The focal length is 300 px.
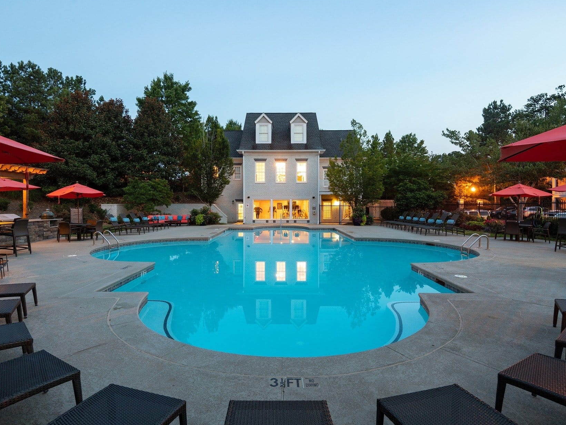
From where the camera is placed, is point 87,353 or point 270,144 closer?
point 87,353

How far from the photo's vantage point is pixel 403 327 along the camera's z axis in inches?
210

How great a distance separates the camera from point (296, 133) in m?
24.1

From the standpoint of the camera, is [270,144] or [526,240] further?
[270,144]

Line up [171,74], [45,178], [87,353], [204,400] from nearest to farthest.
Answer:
[204,400], [87,353], [45,178], [171,74]

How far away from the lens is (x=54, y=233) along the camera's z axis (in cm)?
1470

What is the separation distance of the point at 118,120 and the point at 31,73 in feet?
52.8

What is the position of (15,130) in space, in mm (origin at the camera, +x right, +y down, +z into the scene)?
(-24765, -7643, 27914)

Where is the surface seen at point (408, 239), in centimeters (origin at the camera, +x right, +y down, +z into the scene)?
(561, 120, 1366)

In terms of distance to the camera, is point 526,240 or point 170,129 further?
point 170,129

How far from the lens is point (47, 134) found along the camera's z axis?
76.7ft

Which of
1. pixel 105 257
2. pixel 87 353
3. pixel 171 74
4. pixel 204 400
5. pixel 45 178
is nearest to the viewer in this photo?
pixel 204 400

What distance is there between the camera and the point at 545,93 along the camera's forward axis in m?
42.7

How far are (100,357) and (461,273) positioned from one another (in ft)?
23.8

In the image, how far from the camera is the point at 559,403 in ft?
6.11

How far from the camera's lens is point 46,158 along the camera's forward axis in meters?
6.05

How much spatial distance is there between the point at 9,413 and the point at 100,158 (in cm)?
2514

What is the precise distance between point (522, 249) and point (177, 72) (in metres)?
33.3

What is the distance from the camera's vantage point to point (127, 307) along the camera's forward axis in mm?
4774

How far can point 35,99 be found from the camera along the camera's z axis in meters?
30.4

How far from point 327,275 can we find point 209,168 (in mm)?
14791

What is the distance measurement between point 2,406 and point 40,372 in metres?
0.34

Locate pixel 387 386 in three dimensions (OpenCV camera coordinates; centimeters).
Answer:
(94, 156, 274)
